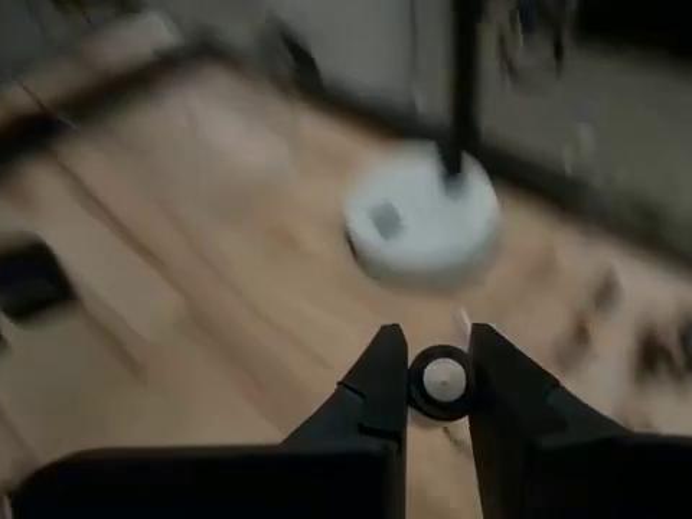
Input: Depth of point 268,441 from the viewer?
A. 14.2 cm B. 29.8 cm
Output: B
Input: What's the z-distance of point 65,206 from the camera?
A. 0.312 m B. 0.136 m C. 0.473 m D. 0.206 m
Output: C
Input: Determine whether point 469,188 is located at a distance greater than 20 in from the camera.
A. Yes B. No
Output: B
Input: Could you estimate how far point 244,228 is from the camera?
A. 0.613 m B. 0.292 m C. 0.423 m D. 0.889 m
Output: C
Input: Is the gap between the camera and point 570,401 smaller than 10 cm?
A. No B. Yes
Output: B
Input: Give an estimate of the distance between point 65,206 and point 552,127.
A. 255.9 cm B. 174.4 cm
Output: B
